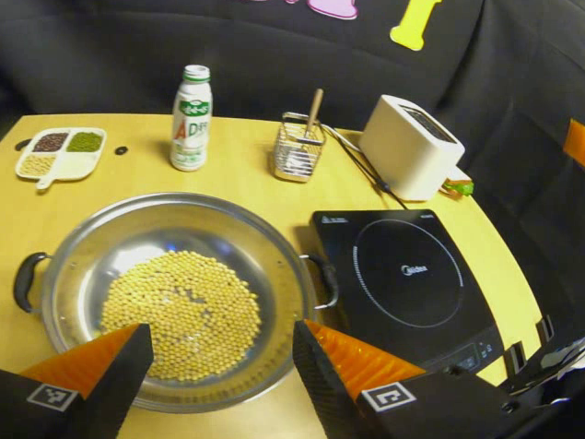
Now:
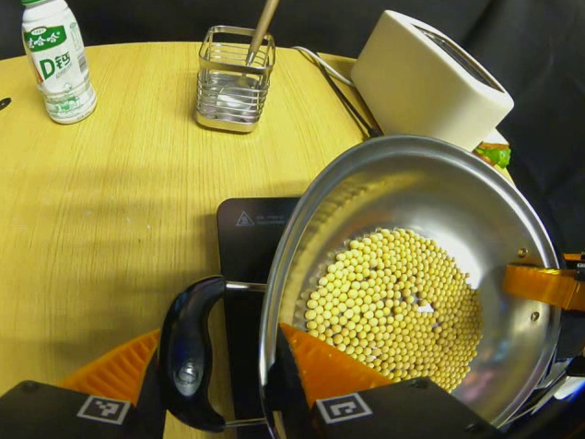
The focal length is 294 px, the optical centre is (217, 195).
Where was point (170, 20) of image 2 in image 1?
[233, 102]
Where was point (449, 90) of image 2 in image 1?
[422, 151]
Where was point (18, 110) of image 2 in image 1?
[138, 156]
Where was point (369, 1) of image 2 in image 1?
[369, 82]
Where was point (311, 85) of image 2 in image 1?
[335, 151]
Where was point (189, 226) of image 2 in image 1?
[289, 231]
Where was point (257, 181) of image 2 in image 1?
[319, 208]
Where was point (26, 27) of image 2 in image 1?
[185, 97]
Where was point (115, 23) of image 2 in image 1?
hidden
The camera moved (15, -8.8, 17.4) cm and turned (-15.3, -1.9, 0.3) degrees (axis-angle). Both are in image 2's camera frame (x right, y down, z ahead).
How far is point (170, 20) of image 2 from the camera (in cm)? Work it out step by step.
Same point in image 1: (233, 102)
Lens distortion: too large to triangulate
Depth by eye ≈ 45.6 cm
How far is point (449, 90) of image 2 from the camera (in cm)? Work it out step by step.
Same point in image 1: (422, 151)
Lens distortion: too large to triangulate
Depth by eye ≈ 21.6 cm
